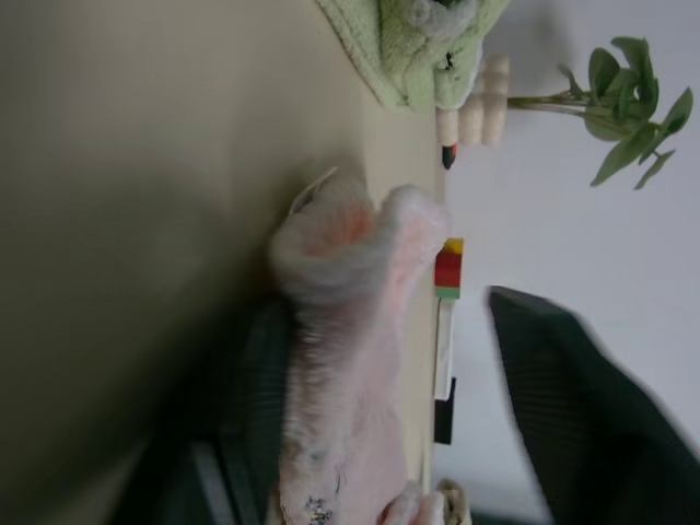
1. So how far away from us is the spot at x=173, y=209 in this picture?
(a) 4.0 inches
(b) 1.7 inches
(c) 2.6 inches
(c)
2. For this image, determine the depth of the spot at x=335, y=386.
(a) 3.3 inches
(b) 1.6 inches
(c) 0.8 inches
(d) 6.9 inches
(a)
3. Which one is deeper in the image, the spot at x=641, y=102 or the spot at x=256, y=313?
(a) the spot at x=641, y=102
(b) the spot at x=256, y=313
(a)
